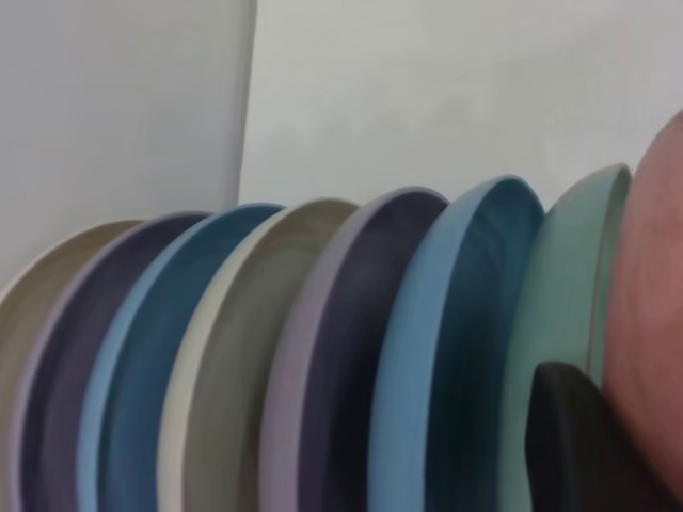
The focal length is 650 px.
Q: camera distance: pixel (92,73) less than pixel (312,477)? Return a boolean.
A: false
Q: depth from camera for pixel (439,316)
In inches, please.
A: I'd say 7.1 inches.
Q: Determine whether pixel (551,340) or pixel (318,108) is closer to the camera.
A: Pixel (551,340) is in front.
